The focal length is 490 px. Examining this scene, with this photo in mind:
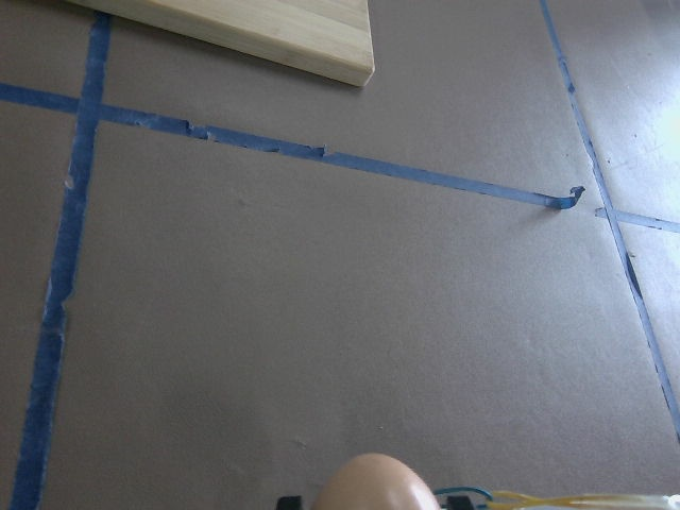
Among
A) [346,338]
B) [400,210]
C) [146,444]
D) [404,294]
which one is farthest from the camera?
[400,210]

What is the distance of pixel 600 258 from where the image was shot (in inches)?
15.42

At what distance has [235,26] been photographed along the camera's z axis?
0.297m

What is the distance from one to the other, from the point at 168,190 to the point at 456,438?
203 mm

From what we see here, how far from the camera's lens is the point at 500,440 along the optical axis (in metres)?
0.284

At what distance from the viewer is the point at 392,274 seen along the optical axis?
0.296 m

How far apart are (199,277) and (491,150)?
0.825 feet

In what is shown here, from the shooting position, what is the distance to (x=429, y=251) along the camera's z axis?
31.6 cm

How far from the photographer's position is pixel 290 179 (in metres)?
0.291

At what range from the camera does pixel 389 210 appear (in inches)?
12.39

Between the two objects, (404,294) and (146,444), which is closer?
(146,444)

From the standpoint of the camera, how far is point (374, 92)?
0.351 meters

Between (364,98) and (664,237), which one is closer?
(364,98)

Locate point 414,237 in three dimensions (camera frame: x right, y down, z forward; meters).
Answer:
(0.047, -0.013, 0.315)

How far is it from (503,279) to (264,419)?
7.44 inches

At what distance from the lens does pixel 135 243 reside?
23.6 cm

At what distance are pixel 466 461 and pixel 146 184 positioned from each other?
224 mm

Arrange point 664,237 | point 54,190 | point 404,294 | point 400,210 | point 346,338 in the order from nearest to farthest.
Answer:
1. point 54,190
2. point 346,338
3. point 404,294
4. point 400,210
5. point 664,237

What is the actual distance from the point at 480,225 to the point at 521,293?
54mm

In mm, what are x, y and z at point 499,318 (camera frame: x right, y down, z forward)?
(103, 39, 320)

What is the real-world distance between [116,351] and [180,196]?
0.277ft

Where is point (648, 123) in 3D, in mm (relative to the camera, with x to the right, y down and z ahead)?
(325, -141, 519)

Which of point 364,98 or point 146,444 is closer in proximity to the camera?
point 146,444
